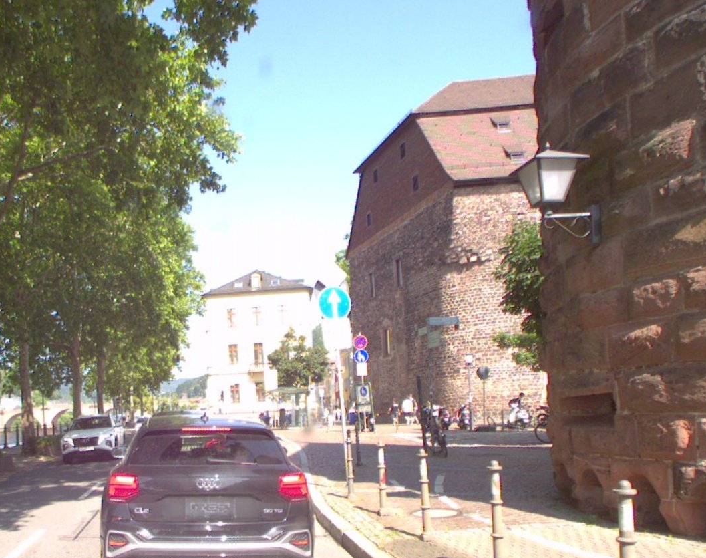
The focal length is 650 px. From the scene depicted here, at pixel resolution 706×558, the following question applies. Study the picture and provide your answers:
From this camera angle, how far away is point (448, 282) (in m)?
43.4

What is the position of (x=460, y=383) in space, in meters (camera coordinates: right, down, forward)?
(6.04, 6.37, 41.86)

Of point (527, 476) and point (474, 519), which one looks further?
point (527, 476)

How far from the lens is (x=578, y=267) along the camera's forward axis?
796cm

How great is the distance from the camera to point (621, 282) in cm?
733

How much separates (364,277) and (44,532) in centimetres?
4869

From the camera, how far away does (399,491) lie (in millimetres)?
9887

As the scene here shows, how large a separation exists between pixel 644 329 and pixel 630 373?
0.43m

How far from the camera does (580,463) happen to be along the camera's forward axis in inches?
305

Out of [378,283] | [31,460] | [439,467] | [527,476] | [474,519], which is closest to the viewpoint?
[474,519]

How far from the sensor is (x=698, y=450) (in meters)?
6.44

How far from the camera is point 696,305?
662cm

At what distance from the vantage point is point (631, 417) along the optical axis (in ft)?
23.1

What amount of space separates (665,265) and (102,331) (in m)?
30.2

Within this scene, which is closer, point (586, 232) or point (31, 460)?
point (586, 232)

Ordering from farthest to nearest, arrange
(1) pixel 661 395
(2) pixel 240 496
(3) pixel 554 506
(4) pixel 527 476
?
(4) pixel 527 476, (3) pixel 554 506, (1) pixel 661 395, (2) pixel 240 496

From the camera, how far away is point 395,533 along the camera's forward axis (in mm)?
6870

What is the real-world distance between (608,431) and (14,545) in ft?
21.5

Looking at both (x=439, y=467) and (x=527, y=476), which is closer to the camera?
(x=527, y=476)

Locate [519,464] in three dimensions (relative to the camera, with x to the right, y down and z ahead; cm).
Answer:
(318, 369, 1384)

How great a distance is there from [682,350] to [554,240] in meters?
2.41

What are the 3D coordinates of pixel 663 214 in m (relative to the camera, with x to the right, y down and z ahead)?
(2.63, -0.47, 7.00)

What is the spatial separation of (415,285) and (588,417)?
128ft
